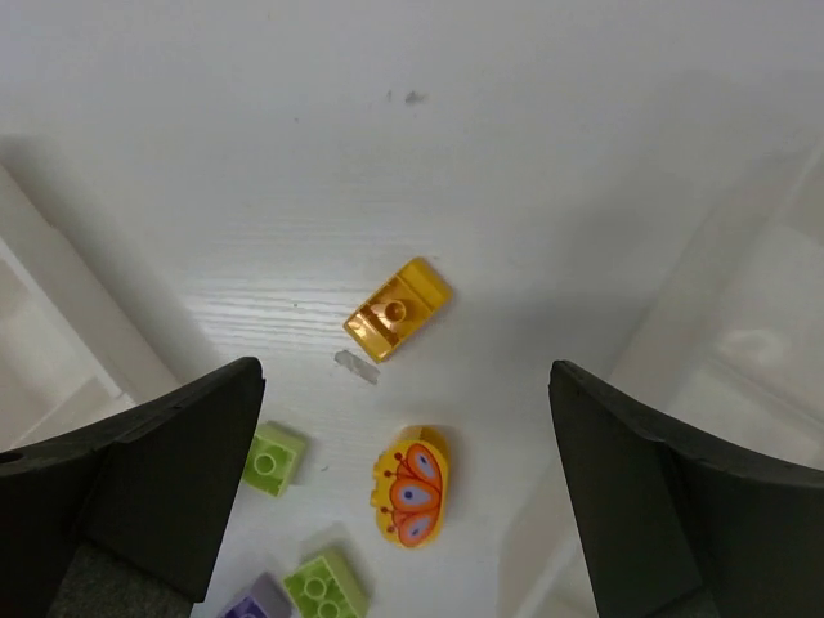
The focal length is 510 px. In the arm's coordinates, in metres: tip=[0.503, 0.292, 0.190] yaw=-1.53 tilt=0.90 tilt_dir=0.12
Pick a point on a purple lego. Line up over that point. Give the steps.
Purple lego: at (264, 599)
Where the gripper would land: (443, 342)
Offset right in the picture ~ -0.107 m
Offset up in the picture ~ -0.157 m
Picture right, in the arm's axes = (cos(yaw), sin(yaw)) = (cos(-1.53), sin(-1.53)) = (0.041, -0.999)
Picture up, in the arm's axes = (-sin(yaw), cos(yaw)) = (0.999, 0.041)
Move = offset right * picture right + offset up * picture up = -0.107 * (0.041, -0.999) + (-0.157) * (0.999, 0.041) = (-0.161, 0.100) m
Target = tip + move = (0.503, 0.292) + (-0.161, 0.100) = (0.342, 0.392) m
Length of the move = sqrt((-0.161)**2 + 0.100**2) = 0.190 m
Lined up to begin with (within 0.02 m)? 0.190 >= 0.02, so no
